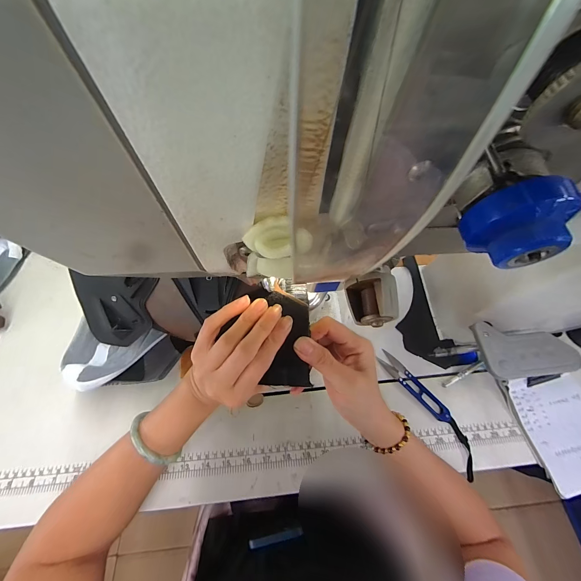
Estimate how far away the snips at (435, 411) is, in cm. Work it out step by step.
Edges: (381, 350), (473, 470)
Actual span ≈ 21.4 cm
Span in the image = sqrt((473 - 381)^2 + (470 - 350)^2) = 151 px
Focal length ≈ 280 px
Depth = focal length * actual span / span in the image = 280 * 21.4 / 151 = 39.7 cm
